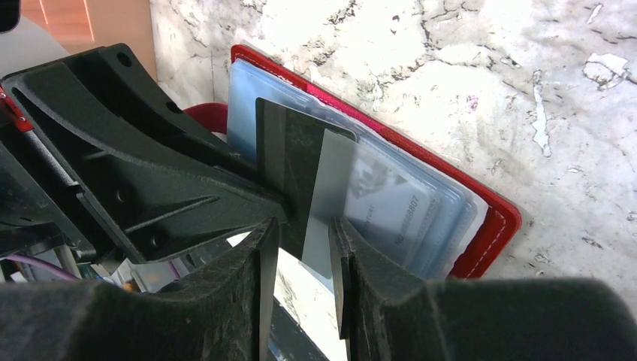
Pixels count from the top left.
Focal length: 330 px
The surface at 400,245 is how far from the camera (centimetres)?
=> approx. 12.9 centimetres
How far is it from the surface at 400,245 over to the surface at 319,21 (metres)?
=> approx. 0.097 metres
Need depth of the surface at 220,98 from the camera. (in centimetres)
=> approx. 21.3 centimetres
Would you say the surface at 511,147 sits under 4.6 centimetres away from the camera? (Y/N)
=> N
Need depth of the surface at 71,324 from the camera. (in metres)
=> approx. 0.031 metres
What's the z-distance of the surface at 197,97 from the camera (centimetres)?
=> approx. 23.8 centimetres
